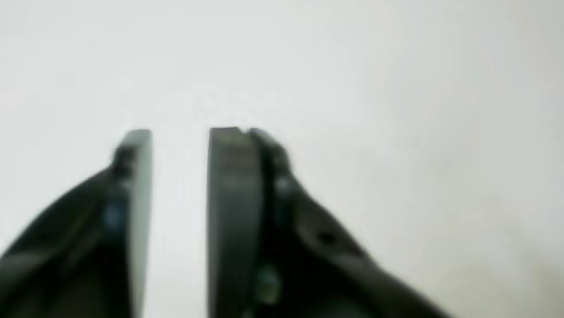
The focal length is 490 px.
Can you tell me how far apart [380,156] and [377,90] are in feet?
0.12

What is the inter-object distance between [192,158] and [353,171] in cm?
7.3

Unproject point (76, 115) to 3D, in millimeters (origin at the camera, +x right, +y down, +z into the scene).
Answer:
(-101, -22, 229)

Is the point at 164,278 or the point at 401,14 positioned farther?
the point at 401,14

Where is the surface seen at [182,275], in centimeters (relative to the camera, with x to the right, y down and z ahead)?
(-4.2, 4.9, 20.0)

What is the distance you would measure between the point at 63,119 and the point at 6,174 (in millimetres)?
38

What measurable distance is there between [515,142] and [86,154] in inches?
7.85

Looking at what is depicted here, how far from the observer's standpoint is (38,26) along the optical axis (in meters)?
0.25

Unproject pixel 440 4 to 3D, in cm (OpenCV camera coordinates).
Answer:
(8.1, -8.0, 28.1)

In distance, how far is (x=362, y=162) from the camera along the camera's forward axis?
234 mm

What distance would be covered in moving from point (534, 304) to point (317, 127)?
115 mm

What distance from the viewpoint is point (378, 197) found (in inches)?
8.91

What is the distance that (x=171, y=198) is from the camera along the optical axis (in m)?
0.21

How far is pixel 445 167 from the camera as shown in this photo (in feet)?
0.78

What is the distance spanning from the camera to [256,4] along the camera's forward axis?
27.0 cm

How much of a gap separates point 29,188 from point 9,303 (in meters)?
0.17

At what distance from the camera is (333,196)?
0.22m

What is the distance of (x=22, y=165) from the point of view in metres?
0.21

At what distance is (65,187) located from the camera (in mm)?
212
